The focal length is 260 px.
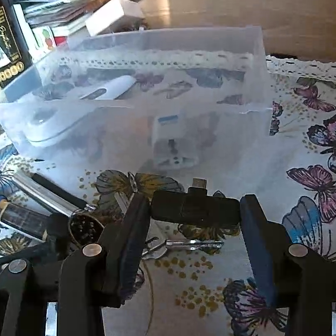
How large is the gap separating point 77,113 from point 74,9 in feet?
0.85

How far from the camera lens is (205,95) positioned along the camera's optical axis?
0.28 meters

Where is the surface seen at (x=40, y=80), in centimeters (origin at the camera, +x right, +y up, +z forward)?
(-15.6, 9.9, 26.8)

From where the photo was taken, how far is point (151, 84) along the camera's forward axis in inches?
12.30

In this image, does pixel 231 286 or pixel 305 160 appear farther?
pixel 305 160

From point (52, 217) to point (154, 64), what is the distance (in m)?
0.27

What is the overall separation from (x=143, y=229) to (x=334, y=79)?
0.30 meters

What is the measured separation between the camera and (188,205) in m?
0.12

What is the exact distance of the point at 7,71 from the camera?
323 millimetres

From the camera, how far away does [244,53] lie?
0.27 metres

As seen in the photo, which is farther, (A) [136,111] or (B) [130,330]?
(A) [136,111]

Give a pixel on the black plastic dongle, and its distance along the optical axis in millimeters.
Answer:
(196, 207), 118 millimeters

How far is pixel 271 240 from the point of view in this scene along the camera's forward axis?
8.1 cm

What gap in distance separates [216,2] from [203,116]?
286 mm

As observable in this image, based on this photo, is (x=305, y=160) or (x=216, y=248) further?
(x=305, y=160)

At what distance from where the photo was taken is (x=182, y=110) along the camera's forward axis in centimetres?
14.9

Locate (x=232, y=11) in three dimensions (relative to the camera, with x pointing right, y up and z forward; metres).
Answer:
(0.094, 0.236, 0.329)

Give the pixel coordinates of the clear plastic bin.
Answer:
(133, 110)

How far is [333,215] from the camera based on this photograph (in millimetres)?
152
